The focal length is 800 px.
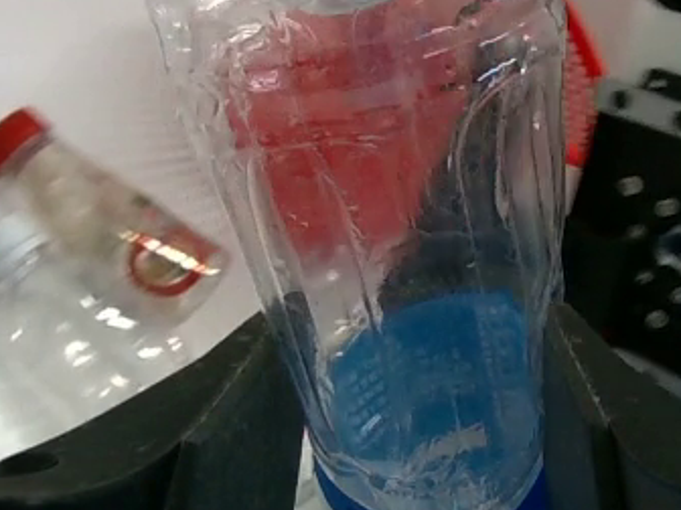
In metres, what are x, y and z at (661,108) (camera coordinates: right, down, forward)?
(0.090, -0.041, 0.211)

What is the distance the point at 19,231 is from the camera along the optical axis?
1.372ft

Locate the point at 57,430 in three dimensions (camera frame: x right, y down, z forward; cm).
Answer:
(-14.5, 9.0, 43.6)

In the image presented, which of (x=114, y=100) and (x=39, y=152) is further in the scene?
(x=114, y=100)

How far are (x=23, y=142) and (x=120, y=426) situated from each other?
0.399 meters

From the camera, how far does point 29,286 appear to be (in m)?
0.460

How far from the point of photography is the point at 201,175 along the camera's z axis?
584mm

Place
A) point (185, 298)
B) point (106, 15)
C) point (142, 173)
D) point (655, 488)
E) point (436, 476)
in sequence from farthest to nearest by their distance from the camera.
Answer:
point (106, 15)
point (142, 173)
point (185, 298)
point (436, 476)
point (655, 488)

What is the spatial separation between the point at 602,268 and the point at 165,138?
0.413m

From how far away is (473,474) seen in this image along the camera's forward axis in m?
0.137

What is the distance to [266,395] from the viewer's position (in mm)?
115

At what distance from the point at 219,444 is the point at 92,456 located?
0.017 metres

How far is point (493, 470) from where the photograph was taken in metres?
0.138

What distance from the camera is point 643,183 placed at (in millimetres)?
216

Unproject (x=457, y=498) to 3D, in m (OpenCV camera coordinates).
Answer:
(0.020, 0.043, 0.138)

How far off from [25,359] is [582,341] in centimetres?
38.4

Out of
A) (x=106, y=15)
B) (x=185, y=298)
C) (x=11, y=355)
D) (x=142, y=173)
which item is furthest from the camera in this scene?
(x=106, y=15)

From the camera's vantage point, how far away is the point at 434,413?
13.3 cm

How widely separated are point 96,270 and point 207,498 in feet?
1.298

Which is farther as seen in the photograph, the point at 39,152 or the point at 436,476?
the point at 39,152

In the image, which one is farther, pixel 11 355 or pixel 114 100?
pixel 114 100

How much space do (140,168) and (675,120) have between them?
0.407 m

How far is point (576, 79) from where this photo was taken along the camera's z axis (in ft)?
1.913
